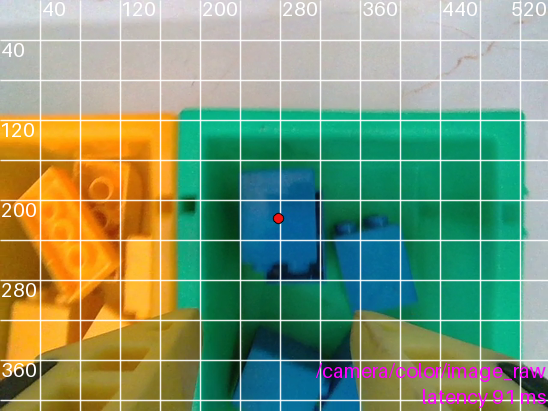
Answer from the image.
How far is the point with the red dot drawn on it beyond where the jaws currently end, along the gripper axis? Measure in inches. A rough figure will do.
2

